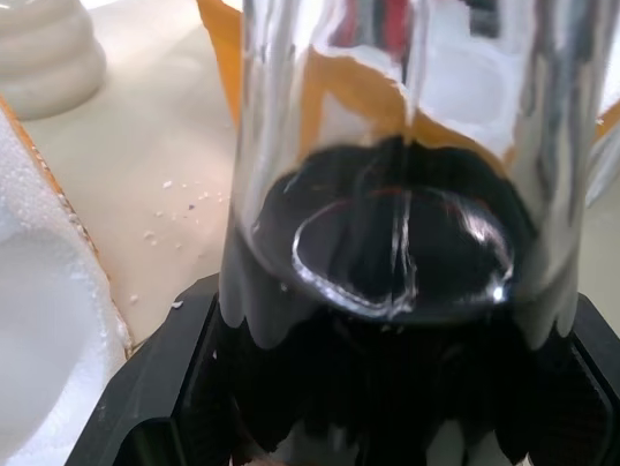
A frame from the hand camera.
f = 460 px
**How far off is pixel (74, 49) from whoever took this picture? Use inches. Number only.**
13.2

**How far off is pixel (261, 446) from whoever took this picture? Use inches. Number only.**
2.6

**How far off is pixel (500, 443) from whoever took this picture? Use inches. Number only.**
2.5

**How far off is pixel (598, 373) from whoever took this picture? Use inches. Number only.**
2.4

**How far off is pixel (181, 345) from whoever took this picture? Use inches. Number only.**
2.6

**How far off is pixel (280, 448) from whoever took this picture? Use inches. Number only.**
2.5

